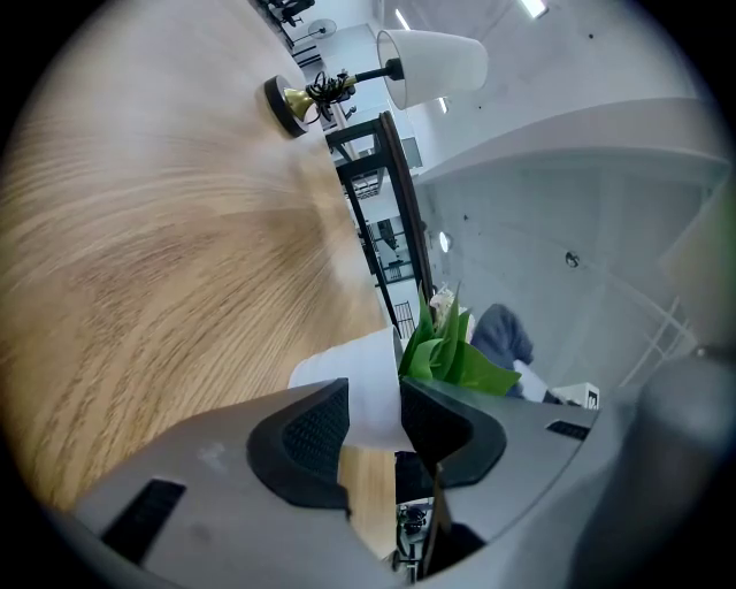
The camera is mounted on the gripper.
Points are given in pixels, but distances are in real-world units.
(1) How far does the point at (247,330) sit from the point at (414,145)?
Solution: 5472 mm or so.
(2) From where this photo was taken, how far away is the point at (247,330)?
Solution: 112 mm from the camera.
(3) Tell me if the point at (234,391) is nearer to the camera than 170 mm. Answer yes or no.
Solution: Yes
